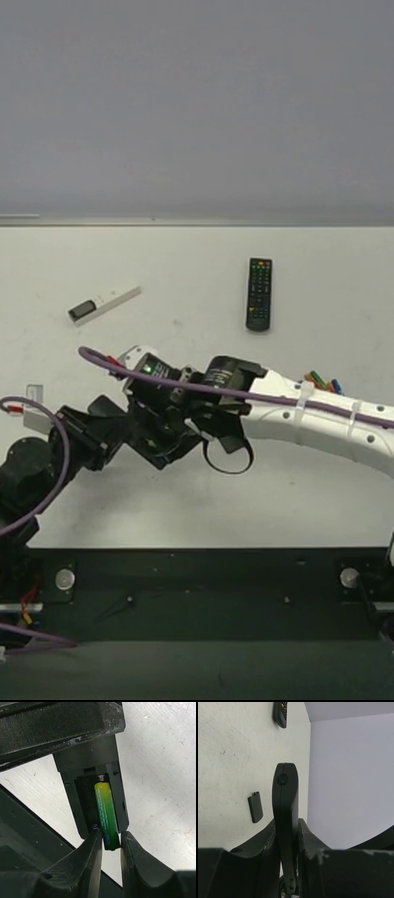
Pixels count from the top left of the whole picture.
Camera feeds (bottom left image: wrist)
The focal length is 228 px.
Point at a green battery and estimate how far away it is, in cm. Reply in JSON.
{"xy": [105, 812], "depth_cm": 14.2}
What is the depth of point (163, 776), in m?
0.27
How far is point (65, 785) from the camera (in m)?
0.14
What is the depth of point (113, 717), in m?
0.12
